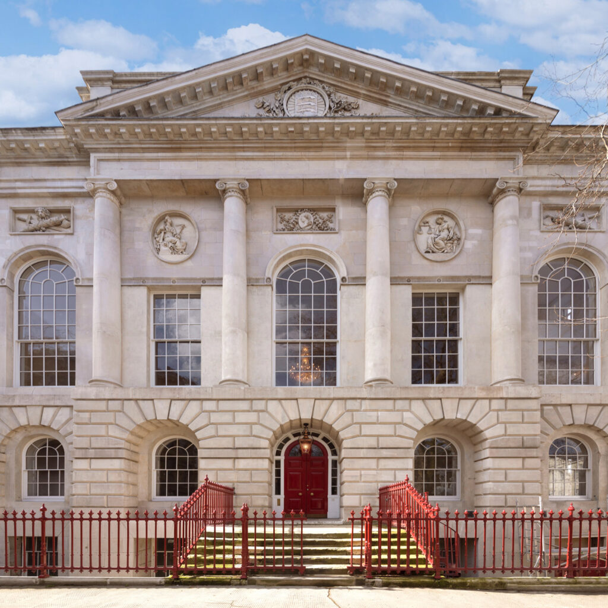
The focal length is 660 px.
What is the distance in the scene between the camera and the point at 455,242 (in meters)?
20.2

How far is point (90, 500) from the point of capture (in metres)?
18.4

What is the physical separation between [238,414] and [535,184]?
11399mm

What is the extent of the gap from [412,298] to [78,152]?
11382 millimetres

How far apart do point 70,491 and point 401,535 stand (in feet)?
34.1

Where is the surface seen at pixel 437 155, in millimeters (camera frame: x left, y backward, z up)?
(-4052, -19859, 4483)

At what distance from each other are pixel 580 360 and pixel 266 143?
11.6m

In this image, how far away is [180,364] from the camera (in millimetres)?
20203

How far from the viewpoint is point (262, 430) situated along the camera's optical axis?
61.5 feet

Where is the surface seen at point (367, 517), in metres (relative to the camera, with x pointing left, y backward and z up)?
(-1.13, -11.73, -3.81)

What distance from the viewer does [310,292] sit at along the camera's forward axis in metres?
20.5

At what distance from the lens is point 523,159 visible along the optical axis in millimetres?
19781

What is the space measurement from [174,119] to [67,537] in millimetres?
12552

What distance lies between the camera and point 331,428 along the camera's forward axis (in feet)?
63.3

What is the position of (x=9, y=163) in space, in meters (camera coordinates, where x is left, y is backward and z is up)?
(9.25, -20.62, 4.41)

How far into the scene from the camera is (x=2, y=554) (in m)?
19.0

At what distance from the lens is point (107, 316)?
63.0 feet

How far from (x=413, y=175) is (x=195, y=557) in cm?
1271
